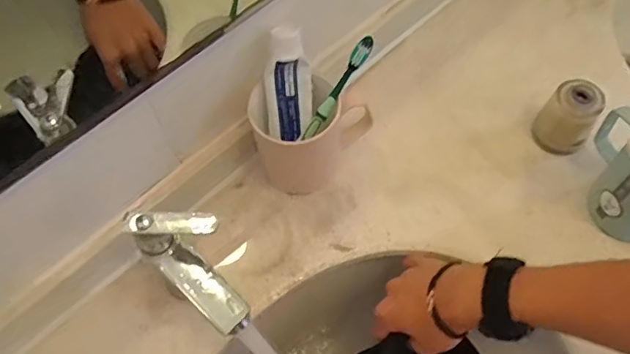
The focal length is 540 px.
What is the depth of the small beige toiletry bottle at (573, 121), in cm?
55.5
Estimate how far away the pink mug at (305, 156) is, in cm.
54.5
